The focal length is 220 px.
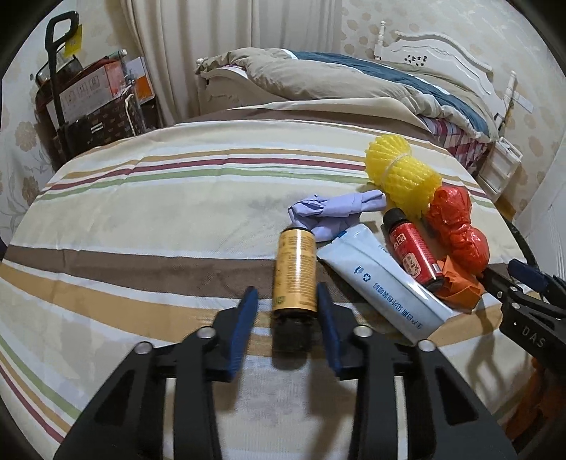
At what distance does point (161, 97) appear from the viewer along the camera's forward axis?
123.1cm

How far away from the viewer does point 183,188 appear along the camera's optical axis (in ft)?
0.617

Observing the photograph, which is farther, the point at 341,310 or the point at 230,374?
the point at 341,310

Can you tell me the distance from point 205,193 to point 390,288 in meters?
0.165

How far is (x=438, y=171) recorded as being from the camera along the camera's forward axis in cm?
23.1

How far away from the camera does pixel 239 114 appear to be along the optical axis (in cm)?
29.5

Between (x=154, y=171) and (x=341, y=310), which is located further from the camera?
(x=154, y=171)

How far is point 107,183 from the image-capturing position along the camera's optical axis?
199 millimetres

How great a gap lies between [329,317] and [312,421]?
2.44 inches

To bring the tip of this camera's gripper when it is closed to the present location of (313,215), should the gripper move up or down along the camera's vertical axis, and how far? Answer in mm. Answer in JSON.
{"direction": "up", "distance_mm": 50}

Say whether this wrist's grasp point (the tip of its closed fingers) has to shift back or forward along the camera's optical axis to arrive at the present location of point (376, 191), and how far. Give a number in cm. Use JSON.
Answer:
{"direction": "forward", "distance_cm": 2.1}

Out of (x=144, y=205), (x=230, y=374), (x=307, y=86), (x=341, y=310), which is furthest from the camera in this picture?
(x=307, y=86)

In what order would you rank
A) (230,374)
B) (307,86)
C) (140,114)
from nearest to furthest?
(230,374), (307,86), (140,114)

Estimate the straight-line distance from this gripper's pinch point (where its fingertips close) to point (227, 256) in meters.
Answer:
0.046

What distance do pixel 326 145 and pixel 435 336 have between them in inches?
8.97

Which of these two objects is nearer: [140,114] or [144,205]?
[144,205]

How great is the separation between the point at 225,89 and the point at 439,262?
1.153 meters

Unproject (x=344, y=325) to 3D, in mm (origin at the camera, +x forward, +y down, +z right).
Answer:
(82, 36, 24)

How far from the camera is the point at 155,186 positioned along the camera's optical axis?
0.626ft

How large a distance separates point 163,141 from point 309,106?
8.99 inches

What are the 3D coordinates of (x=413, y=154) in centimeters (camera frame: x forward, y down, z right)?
(25.3, -11.9, 18.3)

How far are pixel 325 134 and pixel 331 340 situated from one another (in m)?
0.258

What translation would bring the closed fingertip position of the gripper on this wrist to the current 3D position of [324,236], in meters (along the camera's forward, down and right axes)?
(0.019, -0.036, 0.028)

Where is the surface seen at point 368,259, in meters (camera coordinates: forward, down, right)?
(0.126, 0.013, 0.051)

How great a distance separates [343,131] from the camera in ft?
0.888

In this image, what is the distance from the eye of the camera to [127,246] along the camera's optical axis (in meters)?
0.145

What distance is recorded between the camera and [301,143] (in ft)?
0.795
